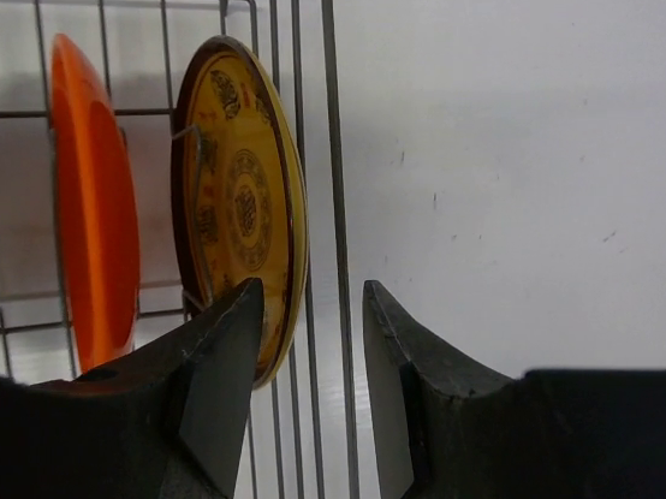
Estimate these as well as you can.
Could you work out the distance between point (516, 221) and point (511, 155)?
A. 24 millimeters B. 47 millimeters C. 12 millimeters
B
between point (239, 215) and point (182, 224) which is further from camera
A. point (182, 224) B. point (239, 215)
A
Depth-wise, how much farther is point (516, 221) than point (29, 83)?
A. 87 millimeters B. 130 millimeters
A
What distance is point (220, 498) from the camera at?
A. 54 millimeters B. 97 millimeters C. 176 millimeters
B
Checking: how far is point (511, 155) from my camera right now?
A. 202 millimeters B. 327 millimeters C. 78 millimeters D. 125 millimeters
B
